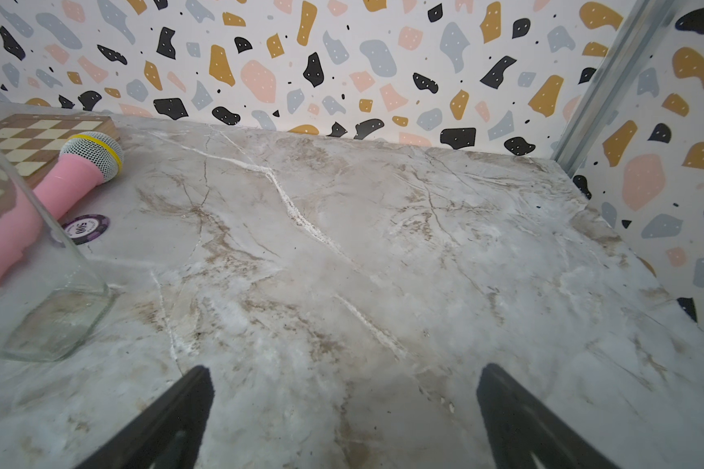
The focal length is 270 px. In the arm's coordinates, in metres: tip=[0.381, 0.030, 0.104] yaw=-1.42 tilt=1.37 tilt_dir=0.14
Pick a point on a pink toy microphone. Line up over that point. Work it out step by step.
Pink toy microphone: at (89, 162)
Spot straight below the gripper: (338, 458)
Error right in the image ≈ -0.267 m
Error up in the image ≈ 0.213 m
Image right, in the arm's axes = (cos(yaw), sin(yaw)) = (cos(-1.42), sin(-1.42)) = (0.150, -0.989)
Image up, in the arm's axes = (-sin(yaw), cos(yaw)) = (0.989, 0.150)
Move = error right * image right + error up * image up = -0.267 * (0.150, -0.989) + 0.213 * (0.989, 0.150) = (0.171, 0.296) m
New position = tip + move = (0.381, 0.030) + (0.171, 0.296) = (0.552, 0.326) m
Distance to move = sqrt(0.171^2 + 0.296^2) = 0.342 m
Lined up to begin with (within 0.02 m)? 0.342 >= 0.02, so no
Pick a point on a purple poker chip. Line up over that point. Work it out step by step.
Purple poker chip: at (87, 227)
Spot straight below the gripper: (338, 458)
Error right in the image ≈ -0.245 m
Error up in the image ≈ 0.157 m
Image right, in the arm's axes = (cos(yaw), sin(yaw)) = (cos(-1.42), sin(-1.42)) = (0.150, -0.989)
Image up, in the arm's axes = (-sin(yaw), cos(yaw)) = (0.989, 0.150)
Move = error right * image right + error up * image up = -0.245 * (0.150, -0.989) + 0.157 * (0.989, 0.150) = (0.119, 0.266) m
New position = tip + move = (0.381, 0.030) + (0.119, 0.266) = (0.500, 0.296) m
Distance to move = sqrt(0.119^2 + 0.266^2) = 0.291 m
Lined up to begin with (within 0.02 m)? 0.291 >= 0.02, so no
